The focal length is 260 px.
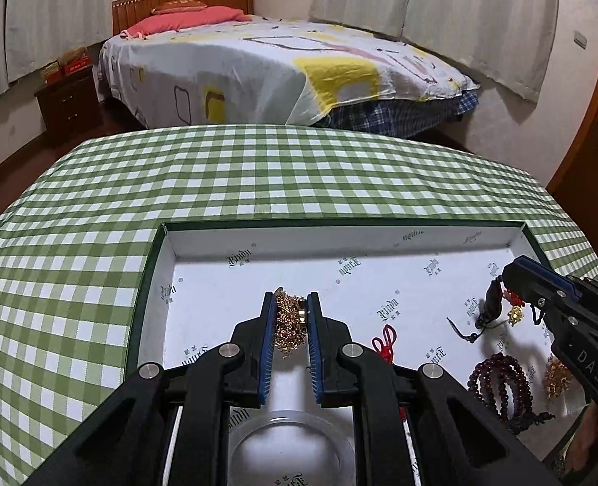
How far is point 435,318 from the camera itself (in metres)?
0.162

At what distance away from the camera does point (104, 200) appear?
0.222m

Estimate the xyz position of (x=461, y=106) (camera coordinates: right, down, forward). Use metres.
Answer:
(0.853, -0.700, 1.018)

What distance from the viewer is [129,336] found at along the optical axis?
102mm

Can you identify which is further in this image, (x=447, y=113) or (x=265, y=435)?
(x=447, y=113)

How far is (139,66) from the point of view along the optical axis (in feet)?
2.254

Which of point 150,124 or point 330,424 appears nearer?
point 330,424

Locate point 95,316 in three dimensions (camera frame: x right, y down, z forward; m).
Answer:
(-0.141, 0.052, 0.134)

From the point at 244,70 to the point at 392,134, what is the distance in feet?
1.325

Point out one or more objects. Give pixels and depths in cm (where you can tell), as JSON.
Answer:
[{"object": "tangled gold chain", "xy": [289, 321]}, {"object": "wide bed", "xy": [275, 66], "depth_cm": 34.0}, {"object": "dark wooden nightstand", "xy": [67, 100]}, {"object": "green-and-white checked cloth", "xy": [81, 239], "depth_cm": 17.2}]

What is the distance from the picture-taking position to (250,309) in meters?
0.155

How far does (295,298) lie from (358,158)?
0.238m

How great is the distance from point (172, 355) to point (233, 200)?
0.148 m

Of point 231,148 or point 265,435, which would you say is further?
point 231,148

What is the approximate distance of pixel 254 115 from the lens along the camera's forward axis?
41.9 cm

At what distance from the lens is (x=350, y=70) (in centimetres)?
38.3

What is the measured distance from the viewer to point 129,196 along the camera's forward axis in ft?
0.759

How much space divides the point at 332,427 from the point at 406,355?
6.7 centimetres
